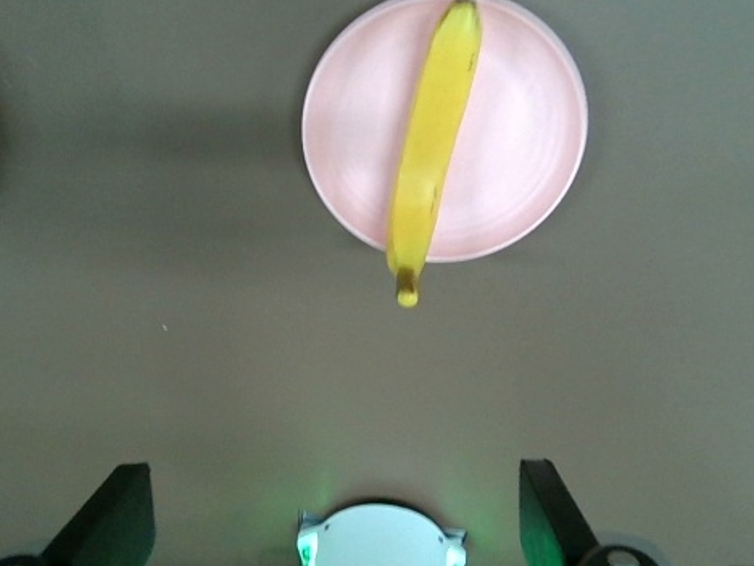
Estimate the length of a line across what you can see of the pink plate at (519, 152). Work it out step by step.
True size ≈ 19.6 cm
Edge pixels: (303, 124), (587, 124)
Size in the image = 587 - 303 = 284 px
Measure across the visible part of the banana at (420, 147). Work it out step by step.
True size ≈ 3.3 cm
Edge pixels: (404, 143), (449, 154)
Size in the image = √((449 - 404)² + (154 - 143)²) = 46 px
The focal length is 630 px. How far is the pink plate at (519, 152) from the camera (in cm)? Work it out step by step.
Distance = focal length × true size / size in the image = 630 × 19.6 / 284 = 43.5 cm
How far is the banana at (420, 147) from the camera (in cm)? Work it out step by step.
Distance = focal length × true size / size in the image = 630 × 3.3 / 46 = 45.2 cm
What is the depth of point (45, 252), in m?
0.536
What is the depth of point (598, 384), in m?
0.565
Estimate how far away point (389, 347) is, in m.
0.560
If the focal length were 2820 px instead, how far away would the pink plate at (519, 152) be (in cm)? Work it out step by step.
Distance = focal length × true size / size in the image = 2820 × 19.6 / 284 = 194.6 cm
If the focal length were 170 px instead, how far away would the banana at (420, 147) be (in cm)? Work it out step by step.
Distance = focal length × true size / size in the image = 170 × 3.3 / 46 = 12.2 cm
